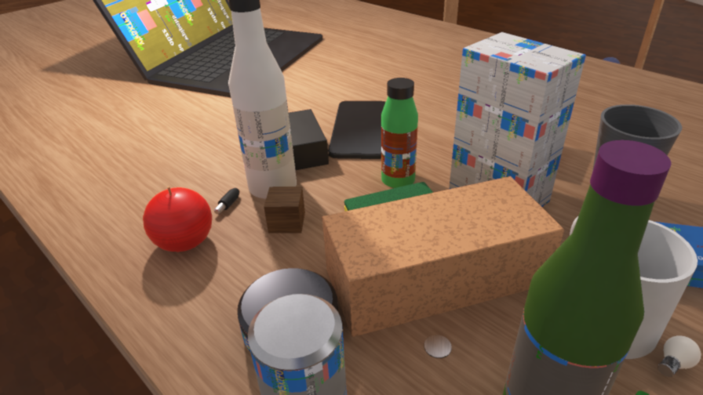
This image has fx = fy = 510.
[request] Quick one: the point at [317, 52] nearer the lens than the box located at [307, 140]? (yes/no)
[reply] no
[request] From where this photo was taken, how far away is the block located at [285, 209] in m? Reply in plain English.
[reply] The camera is separated from the block located at [285, 209] by 0.536 metres.
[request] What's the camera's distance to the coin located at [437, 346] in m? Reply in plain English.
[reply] Along the camera's viewing axis, the coin located at [437, 346] is 0.427 metres out.
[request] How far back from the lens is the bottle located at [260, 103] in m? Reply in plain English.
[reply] From the lens, the bottle located at [260, 103] is about 0.534 metres away.
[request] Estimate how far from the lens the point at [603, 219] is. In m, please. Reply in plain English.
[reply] The point at [603, 219] has a depth from the camera of 0.242 metres.
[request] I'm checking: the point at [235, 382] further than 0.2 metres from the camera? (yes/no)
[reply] yes
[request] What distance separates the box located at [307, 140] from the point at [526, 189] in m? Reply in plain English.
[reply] The direct distance between the box located at [307, 140] and the point at [526, 189] works out to 0.271 metres.
